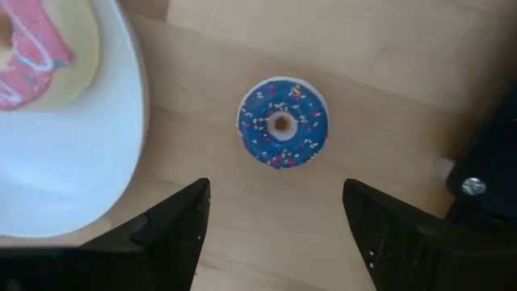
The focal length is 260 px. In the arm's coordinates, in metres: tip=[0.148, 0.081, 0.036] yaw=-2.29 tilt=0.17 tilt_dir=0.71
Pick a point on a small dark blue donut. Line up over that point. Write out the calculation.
Small dark blue donut: pixel (282, 122)
Going straight down, the gripper lands at: (288, 159)
Error right in the picture ≈ -0.004 m
Error up in the picture ≈ 0.019 m
Picture right, in the arm's axes = (cos(yaw), sin(yaw)) = (cos(-2.29), sin(-2.29)) = (-0.659, -0.752)
Picture up, in the arm's axes = (-sin(yaw), cos(yaw)) = (0.752, -0.659)
Move = error right × picture right + error up × picture up = -0.004 × (-0.659, -0.752) + 0.019 × (0.752, -0.659) = (0.017, -0.010) m
Target = tip + move = (0.148, 0.081) + (0.017, -0.010) = (0.165, 0.071) m
Distance to move = √(0.017² + (-0.010)²) = 0.01972 m
Lined up before moving (within 0.02 m)? 0.01972 < 0.02, so yes
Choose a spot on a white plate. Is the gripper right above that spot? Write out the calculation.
White plate: pixel (73, 162)
Going straight down, the gripper lands at: (288, 159)
Error right in the picture ≈ -0.143 m
Error up in the picture ≈ -0.014 m
Picture right, in the arm's axes = (cos(yaw), sin(yaw)) = (cos(-2.29), sin(-2.29)) = (-0.659, -0.752)
Picture up, in the arm's axes = (-sin(yaw), cos(yaw)) = (0.752, -0.659)
Move = error right × picture right + error up × picture up = -0.143 × (-0.659, -0.752) + (-0.014) × (0.752, -0.659) = (0.084, 0.117) m
Target = tip + move = (0.148, 0.081) + (0.084, 0.117) = (0.232, 0.198) m
Distance to move = √(0.084² + 0.117²) = 0.144 m
Lined up (within 0.02 m)? 0.144 ≥ 0.02, so no
